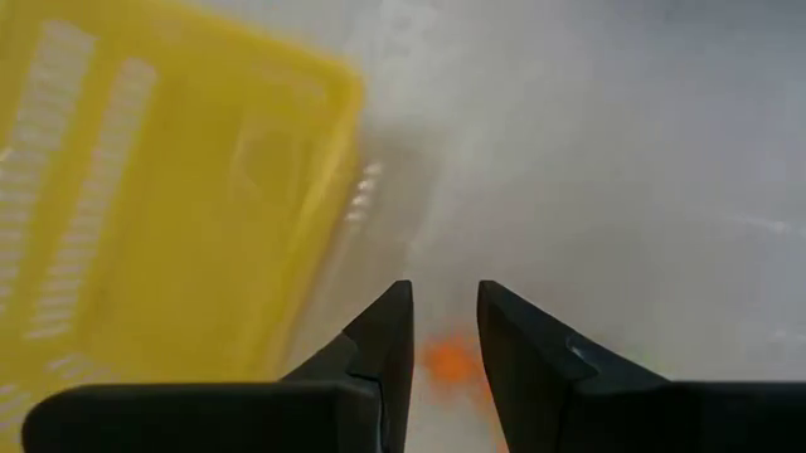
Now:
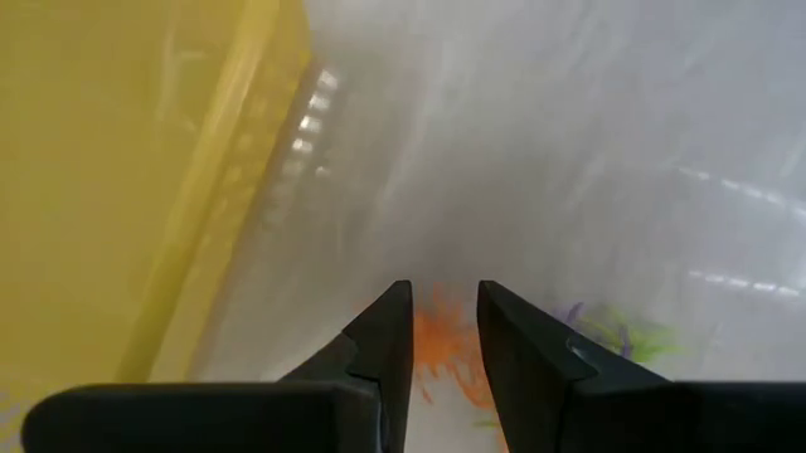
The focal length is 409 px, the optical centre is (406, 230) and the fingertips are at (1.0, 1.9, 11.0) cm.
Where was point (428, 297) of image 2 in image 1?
[451, 326]
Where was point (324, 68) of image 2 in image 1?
[369, 159]
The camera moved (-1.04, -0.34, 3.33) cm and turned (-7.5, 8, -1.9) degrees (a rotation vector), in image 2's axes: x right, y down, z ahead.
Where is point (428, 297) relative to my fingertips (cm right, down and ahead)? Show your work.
Match in image 1: (451, 326)
Lens distortion: small
Corrected for the turn = (451, 326) rotated by (7.5, -8, 1.9) degrees = (391, 271)
Disparity in x = 391 - 428 = -37 px
Pixels from centre = 391 - 406 = -15 px
Depth = (focal length × move right - pixels from centre × move ahead) / disparity = (409 × (-1.04) - (-15) × 3.33) / (-37) = (-425.36 - (-49.95)) / (-37) = -375.41 / (-37) = 10.1 cm
Right of the camera = (x - centre x) × depth / focal length = (428 - 406) × 10.1 / 409 = 0.5 cm
Down from the camera = (y - centre y) × depth / focal length = (297 - 230) × 10.1 / 409 = 1.7 cm
From the fingertips = (right, down, depth) - fingertips = (0.5, 1.7, 10.1) - (1.0, 1.9, 11.0) = (-0.5, -0.2, -0.9) cm
Would the fingertips close on that exact spot? yes
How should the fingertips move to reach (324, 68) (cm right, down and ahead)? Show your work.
Match in image 1: (369, 159)
Lens distortion: small
Corrected for the turn = (369, 159) rotated by (7.5, -8, 1.9) degrees = (311, 98)
Disparity in y = 98 - 68 = 30 px
Pixels from centre = 98 - 230 = -132 px
Depth = (focal length × move down - pixels from centre × move ahead) / disparity = (409 × (-0.34) - (-132) × 3.33) / 30 = (-139.06 - (-439.56)) / 30 = 300.5 / 30 = 10.0 cm
Right of the camera = (x - centre x) × depth / focal length = (324 - 406) × 10.0 / 409 = -2.0 cm
Down from the camera = (y - centre y) × depth / focal length = (68 - 230) × 10.0 / 409 = -4.0 cm
From the fingertips = (right, down, depth) - fingertips = (-2.0, -4.0, 10.0) - (1.0, 1.9, 11.0) = (-3.0, -5.9, -1.0) cm
Would the fingertips close on that exact spot? no
